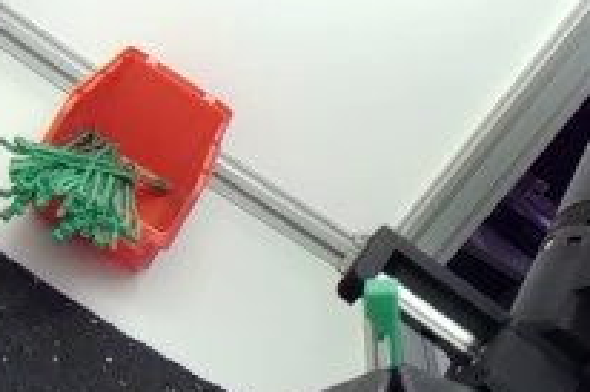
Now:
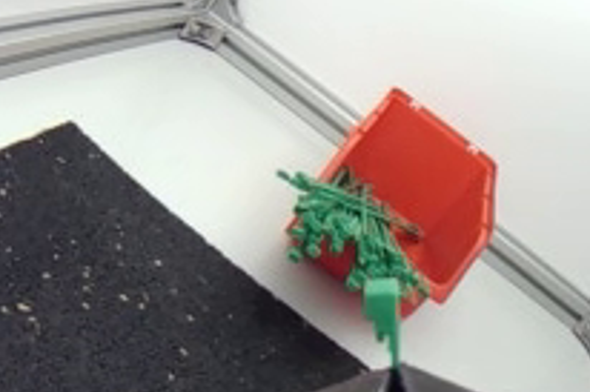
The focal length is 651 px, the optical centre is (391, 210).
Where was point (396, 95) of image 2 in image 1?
[131, 54]
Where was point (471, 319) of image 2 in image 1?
[220, 265]
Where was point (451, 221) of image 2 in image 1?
[187, 170]
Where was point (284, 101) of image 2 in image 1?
[40, 71]
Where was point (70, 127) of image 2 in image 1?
out of view
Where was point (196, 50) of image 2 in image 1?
out of view
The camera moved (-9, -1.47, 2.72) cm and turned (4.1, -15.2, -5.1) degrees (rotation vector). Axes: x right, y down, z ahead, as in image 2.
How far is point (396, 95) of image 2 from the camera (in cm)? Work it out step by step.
Match in image 1: (131, 54)
Lens distortion: too large to triangulate
Depth by eye ≈ 68.0 cm
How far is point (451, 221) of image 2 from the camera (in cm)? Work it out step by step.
Match in image 1: (187, 170)
Lens distortion: too large to triangulate
Depth by eye ≈ 66.0 cm
